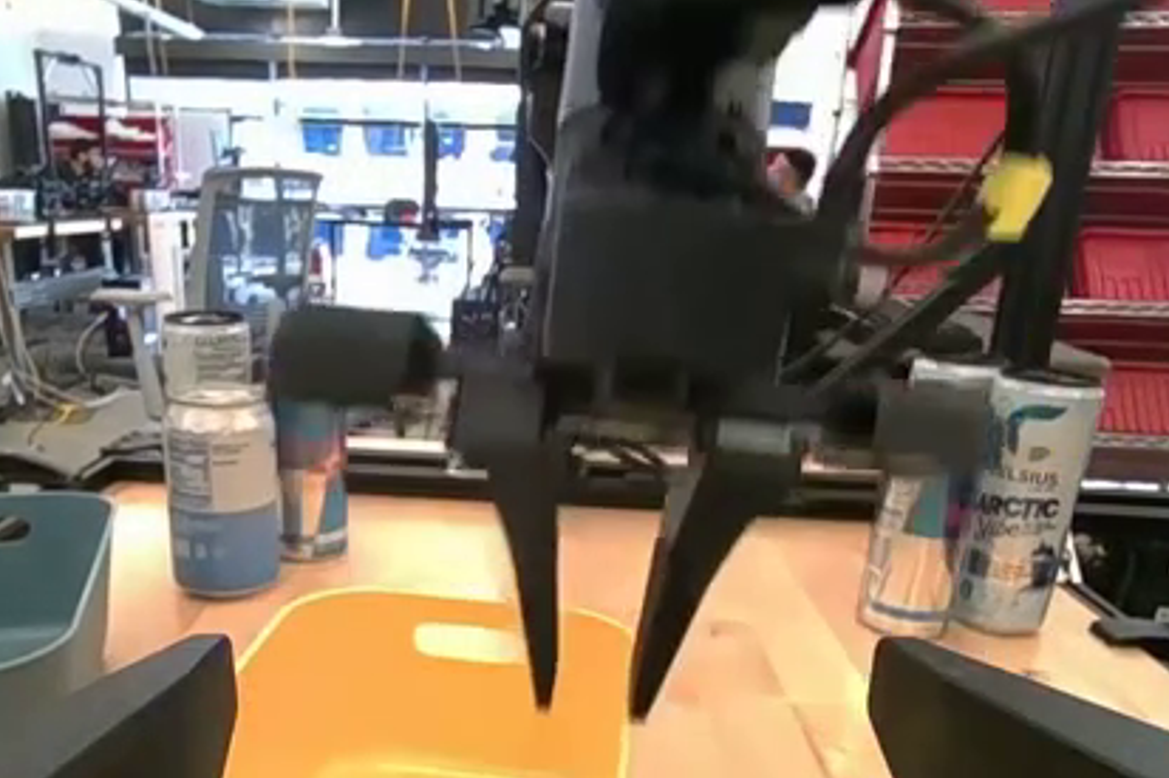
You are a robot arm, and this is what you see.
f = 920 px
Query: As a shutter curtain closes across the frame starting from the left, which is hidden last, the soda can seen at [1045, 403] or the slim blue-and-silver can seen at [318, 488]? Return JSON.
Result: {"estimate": "the soda can"}
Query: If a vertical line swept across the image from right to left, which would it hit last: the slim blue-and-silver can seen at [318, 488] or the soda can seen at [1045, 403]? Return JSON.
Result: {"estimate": "the slim blue-and-silver can"}
